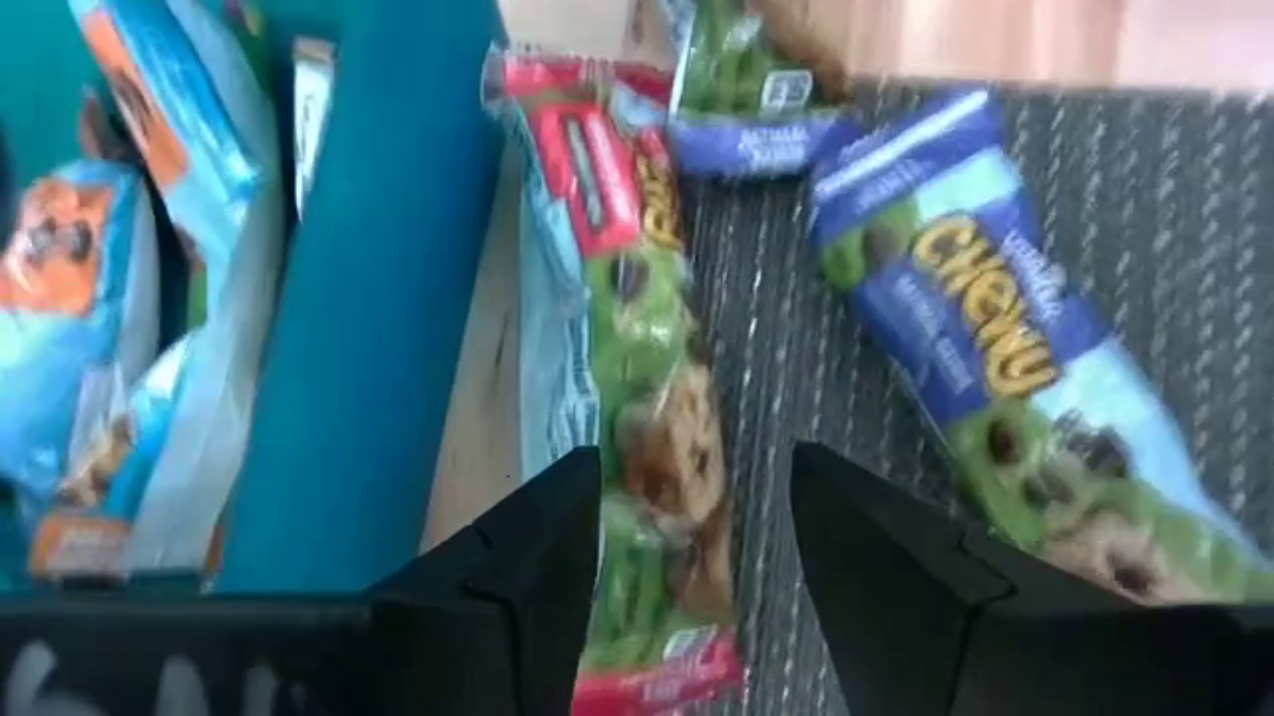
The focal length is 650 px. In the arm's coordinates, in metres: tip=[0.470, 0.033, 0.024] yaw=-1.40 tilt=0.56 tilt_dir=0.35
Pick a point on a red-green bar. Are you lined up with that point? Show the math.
Red-green bar: pixel (647, 378)
Going straight down, the gripper lands at: (701, 476)
Gap right in the image: about -0.009 m
Gap up in the image: about 0.017 m
Image right, in the arm's axes = (cos(yaw), sin(yaw)) = (cos(-1.40), sin(-1.40)) = (0.170, -0.985)
Image up, in the arm's axes = (-sin(yaw), cos(yaw)) = (0.985, 0.170)
Move = gap right * image right + gap up * image up = -0.009 * (0.170, -0.985) + 0.017 * (0.985, 0.170) = (0.015, 0.012) m
Goal = tip + move = (0.470, 0.033) + (0.015, 0.012) = (0.485, 0.045) m
Distance to move = sqrt(0.015^2 + 0.012^2) = 0.019 m
Lined up (within 0.02 m)? 0.019 < 0.02, so yes
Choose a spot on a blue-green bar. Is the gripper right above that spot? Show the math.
Blue-green bar: pixel (1006, 378)
Going straight down, the gripper lands at: (701, 476)
Gap right in the image: about 0.053 m
Gap up in the image: about 0.016 m
Image right, in the arm's axes = (cos(yaw), sin(yaw)) = (cos(-1.40), sin(-1.40)) = (0.170, -0.985)
Image up, in the arm's axes = (-sin(yaw), cos(yaw)) = (0.985, 0.170)
Move = gap right * image right + gap up * image up = 0.053 * (0.170, -0.985) + 0.016 * (0.985, 0.170) = (0.025, -0.049) m
Goal = tip + move = (0.470, 0.033) + (0.025, -0.049) = (0.495, -0.016) m
Distance to move = sqrt(0.025^2 + (-0.049)^2) = 0.055 m
Lined up (within 0.02 m)? 0.055 >= 0.02, so no
